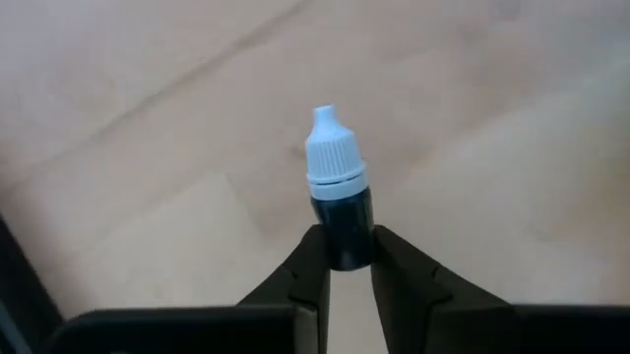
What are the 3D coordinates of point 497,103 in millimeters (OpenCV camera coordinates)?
(82, -35, 144)

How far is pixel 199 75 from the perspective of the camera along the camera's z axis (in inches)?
6.03

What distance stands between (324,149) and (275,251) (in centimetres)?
7.9

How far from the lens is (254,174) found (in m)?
0.16

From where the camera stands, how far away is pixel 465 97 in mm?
145

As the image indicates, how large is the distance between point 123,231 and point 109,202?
0.02 m

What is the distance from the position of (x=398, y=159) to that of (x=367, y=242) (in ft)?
0.21

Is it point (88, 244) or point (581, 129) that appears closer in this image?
point (581, 129)

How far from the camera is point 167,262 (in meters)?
0.16

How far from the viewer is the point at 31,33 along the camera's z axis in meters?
0.16

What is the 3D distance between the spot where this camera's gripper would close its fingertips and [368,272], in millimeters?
56

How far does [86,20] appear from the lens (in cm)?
15.5

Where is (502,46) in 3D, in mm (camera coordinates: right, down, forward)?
(83, -60, 142)

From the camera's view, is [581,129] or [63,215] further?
[63,215]

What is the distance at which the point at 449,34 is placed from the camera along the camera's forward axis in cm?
14.3

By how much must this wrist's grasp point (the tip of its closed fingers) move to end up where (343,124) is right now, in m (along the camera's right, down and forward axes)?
(0.002, -0.045, 0.041)

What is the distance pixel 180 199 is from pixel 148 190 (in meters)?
0.02

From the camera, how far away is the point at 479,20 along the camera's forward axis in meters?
0.14

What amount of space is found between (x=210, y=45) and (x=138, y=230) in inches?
3.92

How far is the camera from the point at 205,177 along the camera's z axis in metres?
0.16

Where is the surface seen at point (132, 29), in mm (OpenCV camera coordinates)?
(-90, -74, 153)

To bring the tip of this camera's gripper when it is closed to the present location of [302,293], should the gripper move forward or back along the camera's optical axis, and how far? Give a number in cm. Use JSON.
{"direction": "back", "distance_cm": 4.7}

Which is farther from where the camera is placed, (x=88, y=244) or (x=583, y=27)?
(x=88, y=244)

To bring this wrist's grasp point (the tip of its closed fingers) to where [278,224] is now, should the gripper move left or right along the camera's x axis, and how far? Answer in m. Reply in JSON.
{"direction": "left", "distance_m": 0.030}
